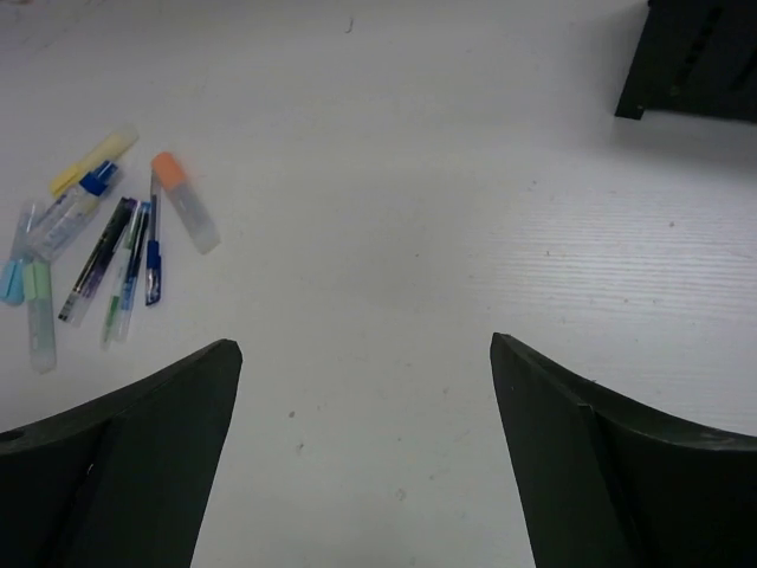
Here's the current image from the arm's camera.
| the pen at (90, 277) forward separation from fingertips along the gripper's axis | 23.2 cm. |
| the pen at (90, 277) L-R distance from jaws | Left by 29.0 cm. |
